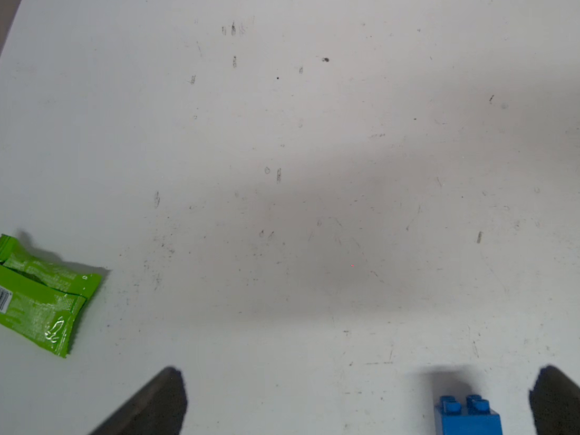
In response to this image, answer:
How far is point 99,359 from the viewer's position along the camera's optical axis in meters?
0.282

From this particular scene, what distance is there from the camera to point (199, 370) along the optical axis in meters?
0.263

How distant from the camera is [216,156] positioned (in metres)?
0.305

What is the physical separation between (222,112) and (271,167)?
70 millimetres

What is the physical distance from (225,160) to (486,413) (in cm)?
24.4

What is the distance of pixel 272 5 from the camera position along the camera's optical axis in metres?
0.339

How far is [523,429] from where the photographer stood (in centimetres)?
20.3

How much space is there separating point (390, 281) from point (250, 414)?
119 millimetres

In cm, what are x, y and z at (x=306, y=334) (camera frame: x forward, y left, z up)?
(25.1, -1.4, -7.3)

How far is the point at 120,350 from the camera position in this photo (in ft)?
0.920

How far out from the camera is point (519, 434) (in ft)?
0.667

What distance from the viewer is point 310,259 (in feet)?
0.865

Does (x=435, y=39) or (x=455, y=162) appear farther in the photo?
(x=435, y=39)

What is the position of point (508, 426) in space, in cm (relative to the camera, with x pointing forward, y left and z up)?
(20.6, -13.2, -11.9)

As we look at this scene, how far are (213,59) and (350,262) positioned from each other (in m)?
0.217

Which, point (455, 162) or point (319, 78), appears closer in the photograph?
point (455, 162)

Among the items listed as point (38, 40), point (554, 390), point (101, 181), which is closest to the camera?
point (554, 390)

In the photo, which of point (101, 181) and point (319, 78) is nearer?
point (319, 78)

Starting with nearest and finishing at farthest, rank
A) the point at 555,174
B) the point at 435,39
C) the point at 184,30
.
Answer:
the point at 555,174 → the point at 435,39 → the point at 184,30

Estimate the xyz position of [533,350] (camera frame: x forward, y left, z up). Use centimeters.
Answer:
(21.1, -15.6, -8.1)

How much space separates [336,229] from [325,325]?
0.063 meters

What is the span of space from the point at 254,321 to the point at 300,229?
0.067m

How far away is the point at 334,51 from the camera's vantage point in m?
0.308
